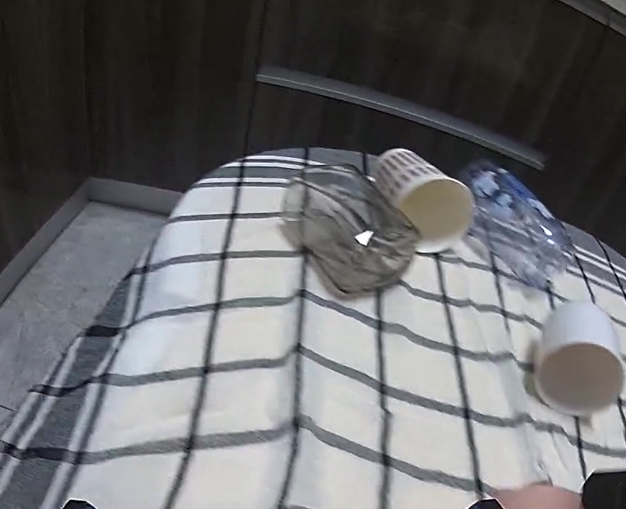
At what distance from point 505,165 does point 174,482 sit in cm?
89.7

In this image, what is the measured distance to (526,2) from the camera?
71.6cm

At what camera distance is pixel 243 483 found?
218 millimetres

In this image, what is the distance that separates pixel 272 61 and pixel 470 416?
788 mm

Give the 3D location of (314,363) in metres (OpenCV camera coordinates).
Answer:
(0.001, 0.067, 0.289)

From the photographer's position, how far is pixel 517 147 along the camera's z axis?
89.1cm

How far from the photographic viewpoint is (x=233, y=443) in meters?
0.235

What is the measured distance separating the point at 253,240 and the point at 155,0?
2.374 ft

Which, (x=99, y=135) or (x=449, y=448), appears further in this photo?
(x=99, y=135)

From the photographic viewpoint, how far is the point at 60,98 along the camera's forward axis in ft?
2.839

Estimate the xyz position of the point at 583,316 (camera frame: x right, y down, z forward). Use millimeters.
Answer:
(194, 33, 303)

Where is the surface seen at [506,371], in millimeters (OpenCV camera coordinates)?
(143, 79, 323)

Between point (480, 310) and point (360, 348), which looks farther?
point (480, 310)

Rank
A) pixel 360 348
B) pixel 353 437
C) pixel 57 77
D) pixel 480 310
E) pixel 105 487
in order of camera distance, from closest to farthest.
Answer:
pixel 105 487 < pixel 353 437 < pixel 360 348 < pixel 480 310 < pixel 57 77

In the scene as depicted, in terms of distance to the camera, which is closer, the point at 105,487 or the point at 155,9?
the point at 105,487

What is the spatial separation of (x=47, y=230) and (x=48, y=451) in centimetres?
91.8

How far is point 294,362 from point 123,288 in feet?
0.440

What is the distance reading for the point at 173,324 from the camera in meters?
0.293

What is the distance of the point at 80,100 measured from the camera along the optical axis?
946mm

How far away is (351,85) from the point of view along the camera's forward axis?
89.2 cm

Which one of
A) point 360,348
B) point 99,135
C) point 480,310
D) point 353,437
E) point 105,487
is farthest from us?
point 99,135

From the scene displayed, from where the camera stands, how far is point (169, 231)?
366 millimetres

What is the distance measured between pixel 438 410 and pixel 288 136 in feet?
2.571
